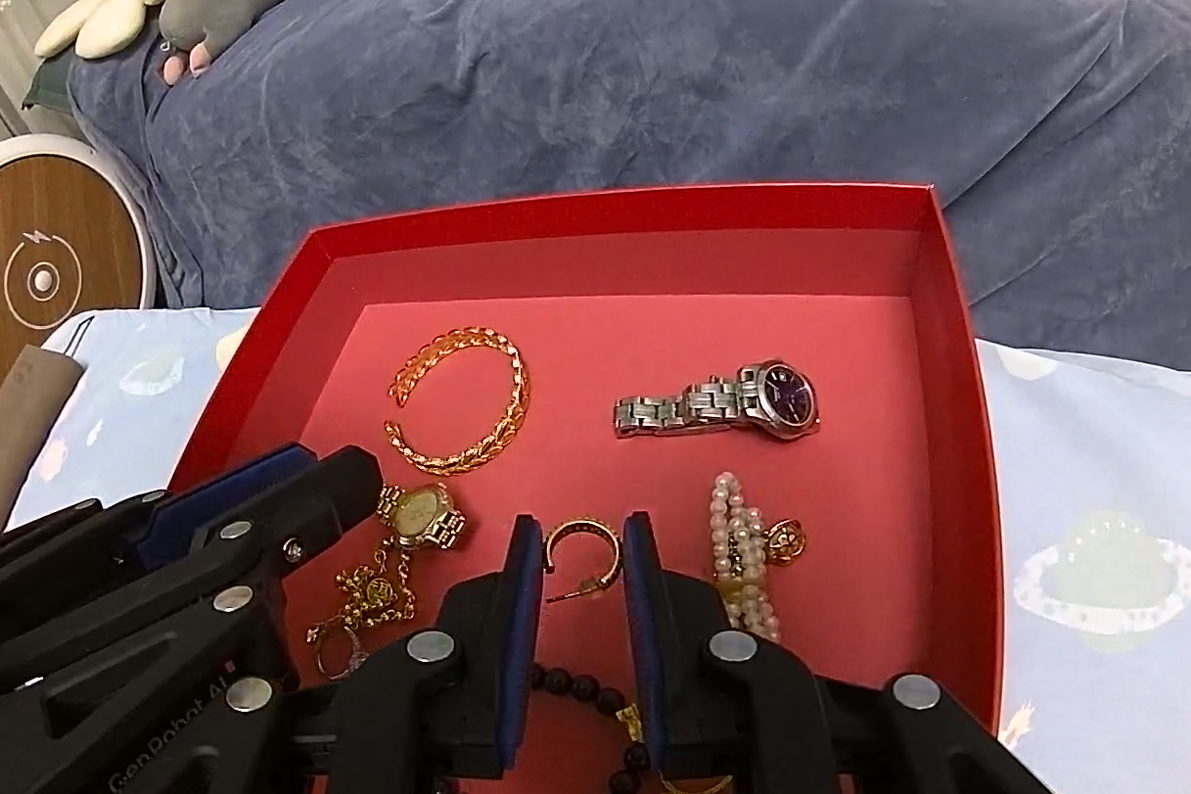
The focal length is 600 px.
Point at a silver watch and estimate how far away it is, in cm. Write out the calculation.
Position in the image: (772, 395)
Edge pixels: (623, 398), (815, 398)
Span in the image = 815 - 623 = 192 px
Actual span: about 5.9 cm
Depth = focal length * actual span / span in the image = 600 * 5.9 / 192 = 18.4 cm
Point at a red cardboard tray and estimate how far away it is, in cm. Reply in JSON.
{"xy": [619, 293], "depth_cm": 22.6}
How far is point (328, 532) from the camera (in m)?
0.120
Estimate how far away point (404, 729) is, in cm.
6.2
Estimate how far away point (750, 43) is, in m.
0.481
